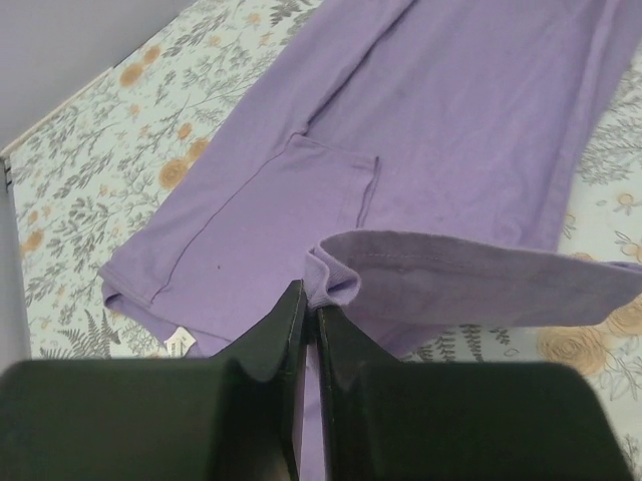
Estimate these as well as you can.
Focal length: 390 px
Operator: Hey, which is nearer the camera, the spot at <224, 218> or the spot at <82, 86>?
Robot: the spot at <224, 218>
Operator: So how far away from us is the spot at <288, 118> in this picture? Measure in mm.
Robot: 398 mm
Operator: What is the distance between the spot at <83, 230> and the spot at <115, 117>, measured point to point? Measure in mm.
Robot: 161 mm
Operator: The spot at <115, 117>: less than 1100 mm from camera? (Y/N)
Robot: Y
